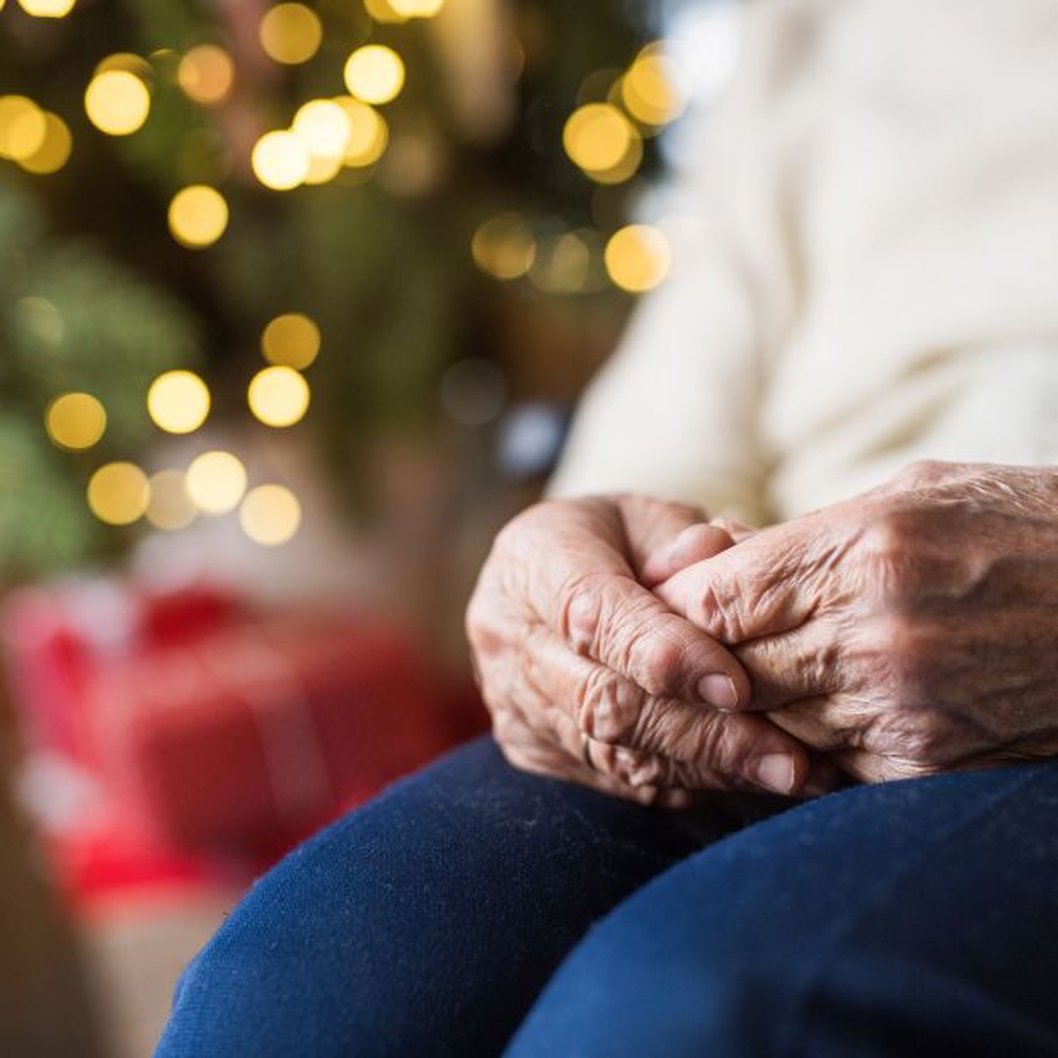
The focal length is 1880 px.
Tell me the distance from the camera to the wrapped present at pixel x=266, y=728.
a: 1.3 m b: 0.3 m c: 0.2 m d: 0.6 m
a: 1.3 m

